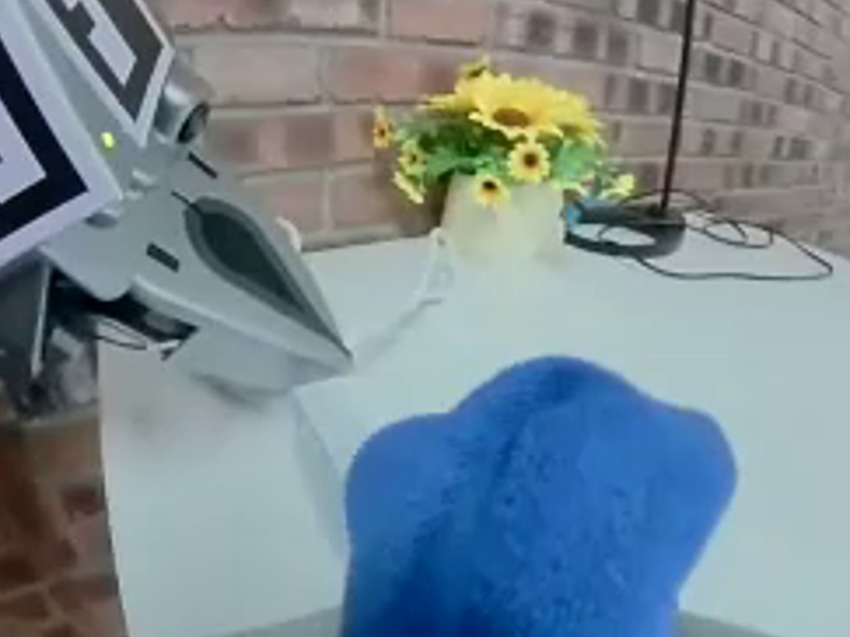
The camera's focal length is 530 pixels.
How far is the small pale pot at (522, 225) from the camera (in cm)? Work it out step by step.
Actual span ≈ 11.5 cm
Opposite edges: (442, 218), (561, 218)
Apparent span = 561 − 442 = 119 px
Depth = focal length × actual span / apparent span = 530 × 11.5 / 119 = 51.2 cm
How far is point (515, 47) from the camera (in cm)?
54.0
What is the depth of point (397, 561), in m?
0.07
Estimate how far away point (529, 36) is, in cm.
54.7
